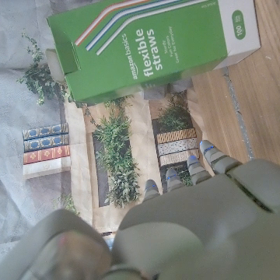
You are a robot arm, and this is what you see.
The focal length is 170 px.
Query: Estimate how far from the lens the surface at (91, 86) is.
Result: 18.7 cm
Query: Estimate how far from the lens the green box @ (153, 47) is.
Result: 17.4 cm
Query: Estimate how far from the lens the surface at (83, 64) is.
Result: 18.4 cm
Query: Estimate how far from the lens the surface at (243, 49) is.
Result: 16.4 cm
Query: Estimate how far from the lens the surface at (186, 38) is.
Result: 16.9 cm
